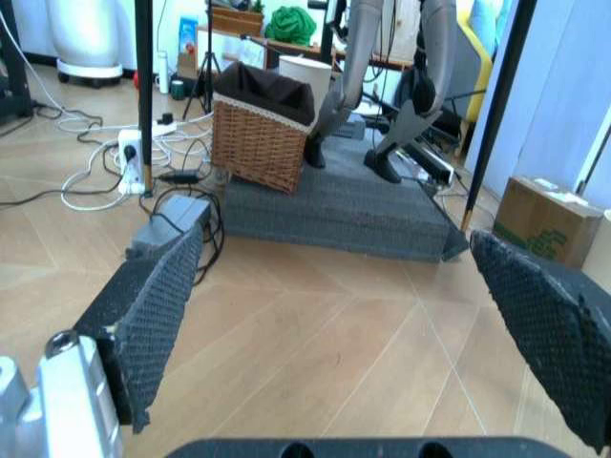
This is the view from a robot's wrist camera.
Query: The length of the wicker basket at (258, 145) is what? Reply in plain English.
Result: I'd say 28.9 cm.
Query: What's the distance to the wicker basket at (258, 145) from the camera position? Reply in plain English.
Result: Roughly 98.7 cm.
